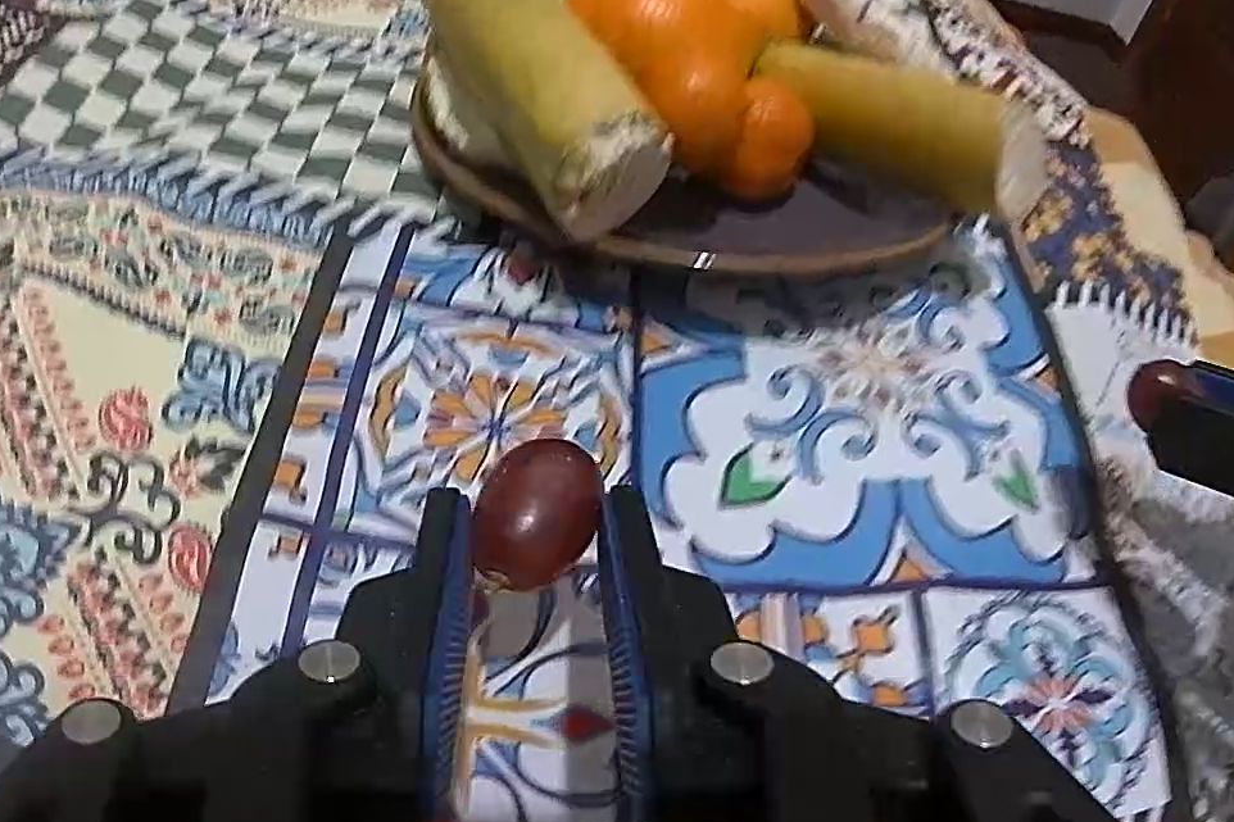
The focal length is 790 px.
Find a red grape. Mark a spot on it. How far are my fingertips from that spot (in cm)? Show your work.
Where the fingertips would meet: at (539, 519), depth ~ 13.1 cm
Red grape: at (541, 495), depth ~ 11.8 cm
Ahead = object depth - fingertip depth = 11.8 - 13.1 = -1.3 cm
Right of the fingertips ~ 0.0 cm
Down from the fingertips ~ -0.7 cm
Total distance = sqrt(ahead**2 + right**2 + down**2) = sqrt((-1.3)**2 + 0.0**2 + (-0.7)**2) = 1.5 cm
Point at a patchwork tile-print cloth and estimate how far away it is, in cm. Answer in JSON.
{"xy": [86, 334], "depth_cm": 17.0}
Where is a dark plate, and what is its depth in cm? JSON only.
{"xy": [834, 223], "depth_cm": 23.0}
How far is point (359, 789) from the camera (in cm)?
6.4
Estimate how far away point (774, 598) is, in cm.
15.8
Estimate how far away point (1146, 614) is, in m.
0.151
